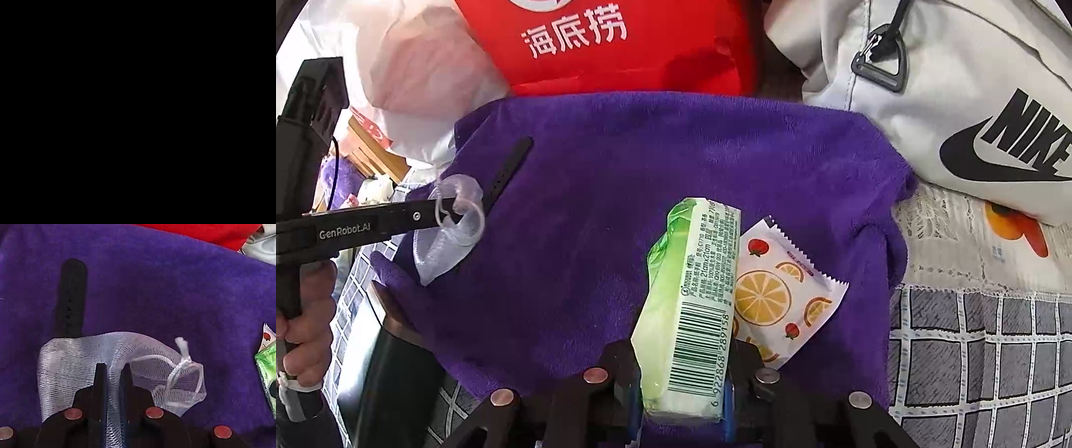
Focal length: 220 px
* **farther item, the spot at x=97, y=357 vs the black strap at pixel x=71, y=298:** The black strap at pixel x=71, y=298.
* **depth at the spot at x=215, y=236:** 19.9 cm.
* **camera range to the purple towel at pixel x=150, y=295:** 18.9 cm.
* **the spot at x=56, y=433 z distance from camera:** 6.7 cm.
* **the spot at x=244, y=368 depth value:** 20.5 cm.
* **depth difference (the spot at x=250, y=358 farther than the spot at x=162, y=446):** 14.7 cm.
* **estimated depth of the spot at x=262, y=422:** 19.5 cm.
